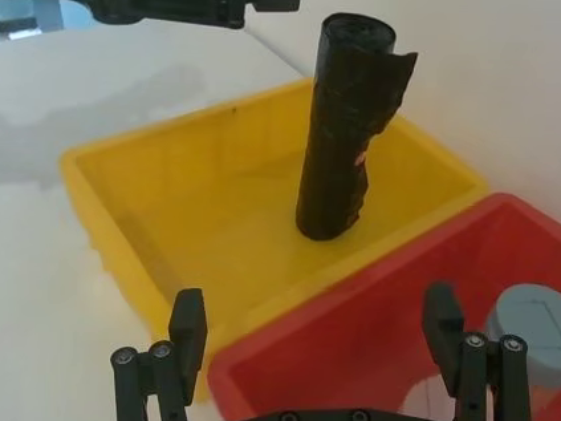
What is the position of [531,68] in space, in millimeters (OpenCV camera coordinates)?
(181, -102, 365)

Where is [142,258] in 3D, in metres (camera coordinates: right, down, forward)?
(-0.098, 0.034, 0.375)

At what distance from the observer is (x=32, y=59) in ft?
1.840

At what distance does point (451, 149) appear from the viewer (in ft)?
1.469

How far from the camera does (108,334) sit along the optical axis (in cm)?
33.4

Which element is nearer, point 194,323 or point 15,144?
point 194,323

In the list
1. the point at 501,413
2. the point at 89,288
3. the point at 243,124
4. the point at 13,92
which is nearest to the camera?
the point at 501,413

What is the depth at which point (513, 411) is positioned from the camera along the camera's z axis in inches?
5.02

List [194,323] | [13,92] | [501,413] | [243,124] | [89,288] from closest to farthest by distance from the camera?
[501,413]
[194,323]
[89,288]
[243,124]
[13,92]

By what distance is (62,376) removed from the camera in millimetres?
314

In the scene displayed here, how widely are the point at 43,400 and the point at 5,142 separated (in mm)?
248

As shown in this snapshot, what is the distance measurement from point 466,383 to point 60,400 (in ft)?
0.817

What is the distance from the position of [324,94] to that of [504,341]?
0.206 m

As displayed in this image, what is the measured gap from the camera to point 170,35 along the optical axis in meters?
0.627

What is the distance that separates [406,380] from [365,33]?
0.211 metres

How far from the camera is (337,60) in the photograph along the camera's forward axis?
29.6 cm

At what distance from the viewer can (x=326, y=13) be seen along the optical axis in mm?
523

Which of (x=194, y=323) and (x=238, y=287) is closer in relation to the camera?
(x=194, y=323)

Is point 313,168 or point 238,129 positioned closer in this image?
point 313,168

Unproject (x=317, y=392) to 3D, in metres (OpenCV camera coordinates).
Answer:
(0.022, 0.107, 0.311)

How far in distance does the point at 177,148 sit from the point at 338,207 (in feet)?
0.425

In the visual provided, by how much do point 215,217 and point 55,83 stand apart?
0.255 metres

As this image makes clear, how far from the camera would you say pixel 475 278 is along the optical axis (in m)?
0.381
